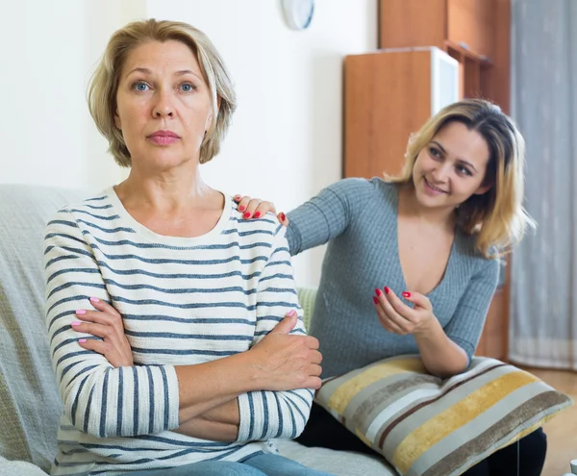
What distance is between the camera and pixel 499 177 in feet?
6.63

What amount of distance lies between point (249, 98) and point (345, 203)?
1408mm

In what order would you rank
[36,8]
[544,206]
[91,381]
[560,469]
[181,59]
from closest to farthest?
[91,381]
[181,59]
[36,8]
[560,469]
[544,206]

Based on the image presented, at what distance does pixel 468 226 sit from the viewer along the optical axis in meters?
2.10

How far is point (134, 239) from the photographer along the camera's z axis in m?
1.29

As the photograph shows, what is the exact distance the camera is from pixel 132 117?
1.33 meters

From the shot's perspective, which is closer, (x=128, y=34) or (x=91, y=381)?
(x=91, y=381)

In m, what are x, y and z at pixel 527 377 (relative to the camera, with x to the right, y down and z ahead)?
(0.55, 0.32, 1.82)

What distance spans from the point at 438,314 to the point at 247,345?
83cm

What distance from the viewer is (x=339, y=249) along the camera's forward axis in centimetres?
204

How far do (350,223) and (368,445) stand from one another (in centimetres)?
55

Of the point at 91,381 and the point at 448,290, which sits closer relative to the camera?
the point at 91,381

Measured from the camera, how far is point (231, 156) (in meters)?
3.16

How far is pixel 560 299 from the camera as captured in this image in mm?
5020

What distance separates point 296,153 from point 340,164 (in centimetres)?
54

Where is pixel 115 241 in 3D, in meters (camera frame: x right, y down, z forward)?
(-0.28, 0.01, 1.28)

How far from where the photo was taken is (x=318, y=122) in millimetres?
3898

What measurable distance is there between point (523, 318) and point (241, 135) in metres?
2.70

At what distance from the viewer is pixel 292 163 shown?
3.65 m

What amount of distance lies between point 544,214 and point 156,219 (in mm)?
4114

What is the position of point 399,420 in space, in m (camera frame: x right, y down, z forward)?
(0.24, 0.40, 1.74)

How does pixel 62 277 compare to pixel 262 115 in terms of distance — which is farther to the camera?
pixel 262 115

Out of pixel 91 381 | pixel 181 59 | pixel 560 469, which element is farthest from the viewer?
pixel 560 469
